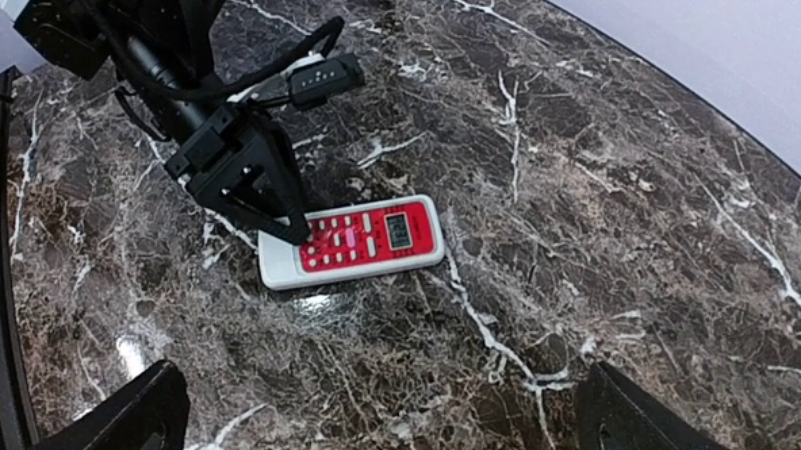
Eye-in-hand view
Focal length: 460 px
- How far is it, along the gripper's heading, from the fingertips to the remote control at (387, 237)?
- 21.3 centimeters
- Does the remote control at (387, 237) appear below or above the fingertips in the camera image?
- Above
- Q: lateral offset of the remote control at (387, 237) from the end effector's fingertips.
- Right 0.2 centimeters
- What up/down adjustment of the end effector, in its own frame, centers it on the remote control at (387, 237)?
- Down 10.5 centimeters
